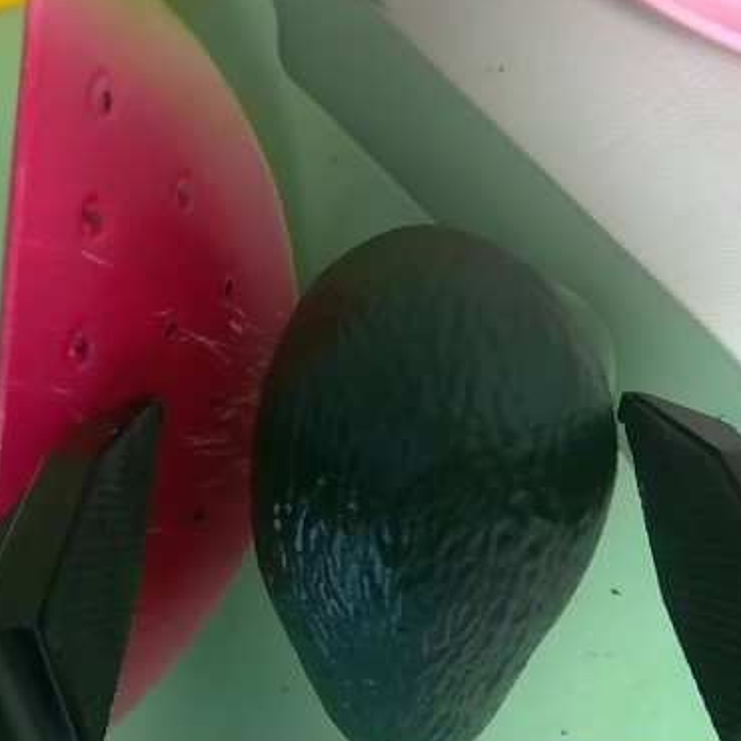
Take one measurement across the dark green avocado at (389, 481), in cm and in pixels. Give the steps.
Real span ≈ 5.3 cm
Endpoints: (258, 425), (588, 566)
Span in pixels = √((588 − 258)² + (566 − 425)²) = 359 px
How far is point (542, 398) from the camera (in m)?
0.10
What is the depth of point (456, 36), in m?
0.16
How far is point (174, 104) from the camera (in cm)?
12.3
